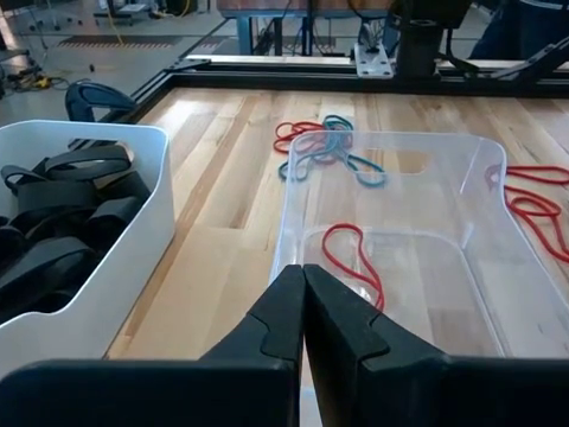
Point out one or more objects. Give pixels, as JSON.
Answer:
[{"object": "red band", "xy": [352, 255]}, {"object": "white basket", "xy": [32, 237]}]

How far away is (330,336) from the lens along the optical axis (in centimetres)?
7.4

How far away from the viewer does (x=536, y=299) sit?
0.828 feet

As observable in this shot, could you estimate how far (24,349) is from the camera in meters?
0.153

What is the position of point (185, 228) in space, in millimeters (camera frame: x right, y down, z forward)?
(-82, 12, 314)

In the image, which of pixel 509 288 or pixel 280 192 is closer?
pixel 509 288

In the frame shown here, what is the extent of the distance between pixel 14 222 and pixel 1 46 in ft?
13.907

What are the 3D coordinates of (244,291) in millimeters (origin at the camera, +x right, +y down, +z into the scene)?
(-27, 53, 259)

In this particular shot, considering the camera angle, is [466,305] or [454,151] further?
[454,151]

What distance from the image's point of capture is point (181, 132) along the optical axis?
0.464m

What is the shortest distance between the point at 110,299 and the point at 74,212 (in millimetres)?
68

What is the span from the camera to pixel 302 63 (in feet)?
2.073

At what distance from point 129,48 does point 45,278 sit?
13.934ft

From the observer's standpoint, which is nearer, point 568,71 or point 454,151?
point 454,151

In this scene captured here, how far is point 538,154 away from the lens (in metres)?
0.408

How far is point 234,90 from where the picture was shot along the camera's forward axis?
57.5 cm

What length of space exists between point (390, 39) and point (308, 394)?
69.6 centimetres

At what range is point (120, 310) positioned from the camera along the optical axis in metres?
0.228
